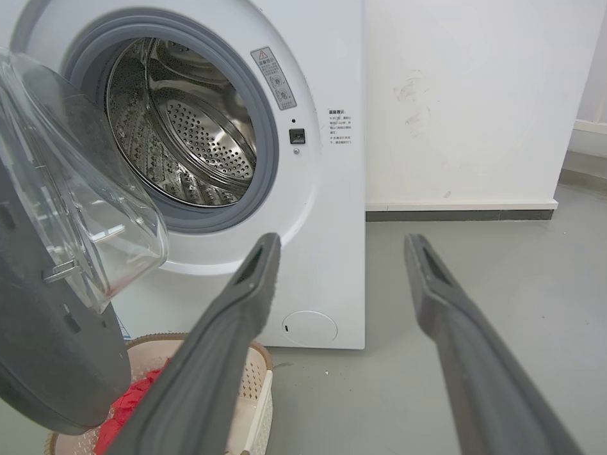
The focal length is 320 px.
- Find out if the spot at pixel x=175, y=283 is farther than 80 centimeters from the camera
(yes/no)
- no
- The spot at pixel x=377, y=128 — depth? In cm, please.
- Somewhere near 98.7 centimeters.
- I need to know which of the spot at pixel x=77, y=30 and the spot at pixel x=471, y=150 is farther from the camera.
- The spot at pixel x=471, y=150 lies farther out.
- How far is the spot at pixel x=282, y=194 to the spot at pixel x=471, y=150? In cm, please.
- Just about 75.7 centimeters.
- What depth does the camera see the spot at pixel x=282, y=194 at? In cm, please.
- The camera is 51.8 centimeters from the spot at pixel x=282, y=194.
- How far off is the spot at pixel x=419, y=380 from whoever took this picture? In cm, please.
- 61.8 centimeters from the camera.
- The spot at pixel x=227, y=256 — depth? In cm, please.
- I'd estimate 59.9 centimeters.
